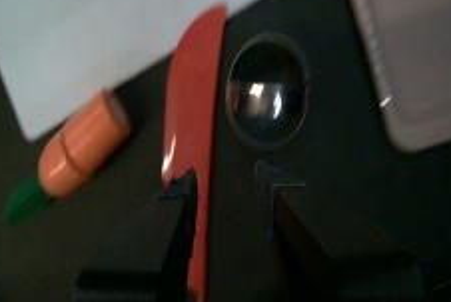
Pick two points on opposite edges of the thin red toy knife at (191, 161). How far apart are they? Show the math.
True size: about 3.8 cm
Opposite edges: (163, 160), (211, 163)
Size in pixels = sqrt((211 - 163)^2 + (163 - 160)^2) = 48 px
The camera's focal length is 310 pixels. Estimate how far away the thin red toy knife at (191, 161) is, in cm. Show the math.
Distance from the camera = focal length * true size / size in pixels = 310 * 3.8 / 48 = 24.5 cm
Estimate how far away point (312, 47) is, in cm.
22.5
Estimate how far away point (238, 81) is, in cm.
20.9
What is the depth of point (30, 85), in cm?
26.1
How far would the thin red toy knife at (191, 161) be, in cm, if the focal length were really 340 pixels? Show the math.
Distance from the camera = focal length * true size / size in pixels = 340 * 3.8 / 48 = 26.9 cm
